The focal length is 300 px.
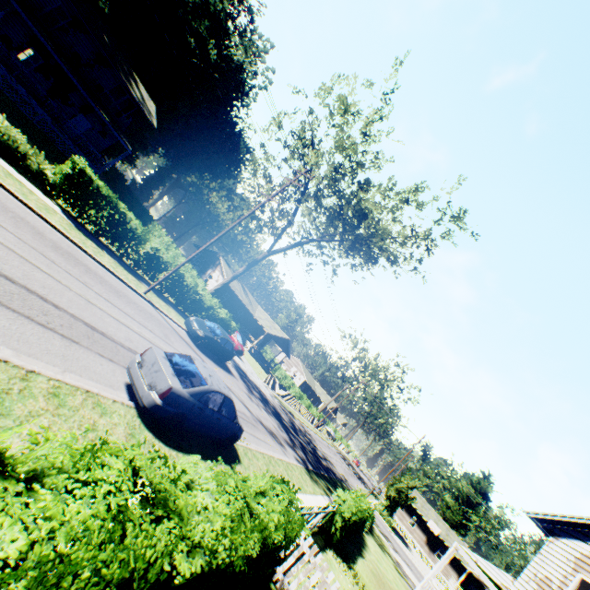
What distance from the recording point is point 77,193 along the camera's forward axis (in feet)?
47.1

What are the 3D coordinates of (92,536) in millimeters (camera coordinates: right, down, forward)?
(-1399, 1673, 2039)

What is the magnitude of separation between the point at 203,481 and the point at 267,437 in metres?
14.6

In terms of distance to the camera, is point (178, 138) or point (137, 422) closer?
point (137, 422)

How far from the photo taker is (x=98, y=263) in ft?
43.7

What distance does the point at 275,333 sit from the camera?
49625 millimetres

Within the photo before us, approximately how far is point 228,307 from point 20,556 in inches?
1812

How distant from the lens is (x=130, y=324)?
1113cm

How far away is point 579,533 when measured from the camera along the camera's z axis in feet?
42.0

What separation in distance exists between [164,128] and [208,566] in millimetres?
54488

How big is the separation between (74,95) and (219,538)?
35.9 m

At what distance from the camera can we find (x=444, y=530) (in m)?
48.0

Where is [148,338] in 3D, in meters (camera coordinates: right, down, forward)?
(-5.84, 1.75, 11.78)

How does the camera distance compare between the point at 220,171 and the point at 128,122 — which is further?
the point at 220,171

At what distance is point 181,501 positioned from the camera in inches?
122

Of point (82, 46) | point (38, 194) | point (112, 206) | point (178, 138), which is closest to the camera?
point (38, 194)

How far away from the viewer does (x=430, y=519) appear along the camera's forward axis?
46500 mm

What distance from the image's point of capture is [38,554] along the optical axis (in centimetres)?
171

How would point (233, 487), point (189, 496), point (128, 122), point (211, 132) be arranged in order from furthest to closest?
point (211, 132) → point (128, 122) → point (233, 487) → point (189, 496)

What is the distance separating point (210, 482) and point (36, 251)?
30.2ft

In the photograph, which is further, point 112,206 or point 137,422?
point 112,206

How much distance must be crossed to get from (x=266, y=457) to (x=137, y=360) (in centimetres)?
870

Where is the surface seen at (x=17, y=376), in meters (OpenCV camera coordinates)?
(-4.50, 1.33, 4.79)
